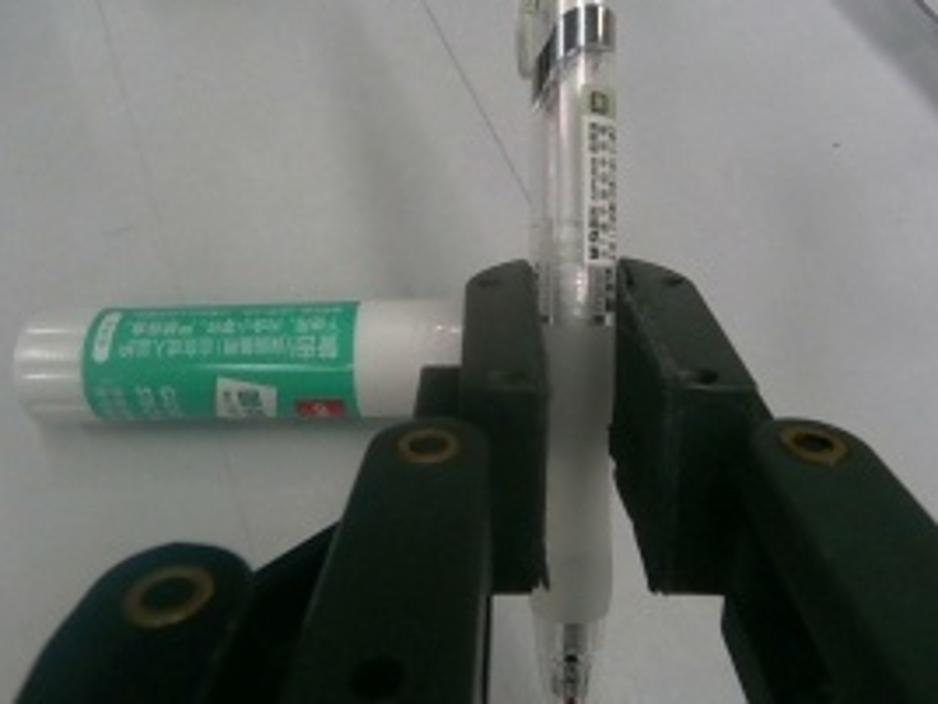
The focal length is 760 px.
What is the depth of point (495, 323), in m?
0.086
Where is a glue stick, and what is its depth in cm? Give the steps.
Pixel: (257, 362)
Edges: (237, 304), (239, 416)
Apparent size = √((239 − 237)² + (416 − 304)²) = 112 px
Actual size ≈ 2.4 cm
Distance from the camera = focal length × actual size / apparent size = 760 × 2.4 / 112 = 16.3 cm
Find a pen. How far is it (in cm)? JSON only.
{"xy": [565, 22], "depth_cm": 9.2}
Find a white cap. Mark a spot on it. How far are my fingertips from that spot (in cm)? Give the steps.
Where the fingertips would meet: pixel (566, 326), depth ≈ 11.2 cm
White cap: pixel (50, 341), depth ≈ 15.8 cm
Forward = object depth − fingertip depth = 15.8 − 11.2 = 4.6 cm
Right of the fingertips ≈ -10.4 cm
Down from the fingertips ≈ 0.6 cm
Distance = √(forward² + right² + down²) = √(4.6² + (-10.4)² + 0.6²) = 11.4 cm
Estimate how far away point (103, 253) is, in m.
0.196
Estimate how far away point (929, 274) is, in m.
0.195
